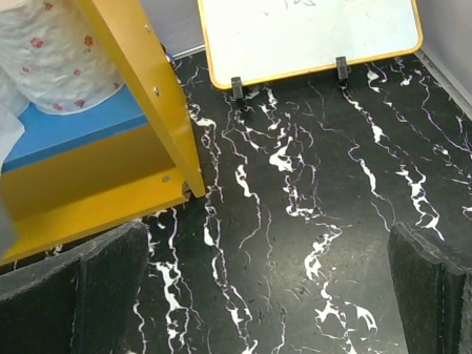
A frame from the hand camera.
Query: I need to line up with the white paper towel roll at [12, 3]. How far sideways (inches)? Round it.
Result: left by 8 inches
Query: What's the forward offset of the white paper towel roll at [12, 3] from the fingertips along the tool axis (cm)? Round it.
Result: about 24 centimetres
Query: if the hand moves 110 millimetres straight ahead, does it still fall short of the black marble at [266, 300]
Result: no
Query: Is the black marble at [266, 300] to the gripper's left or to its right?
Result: left
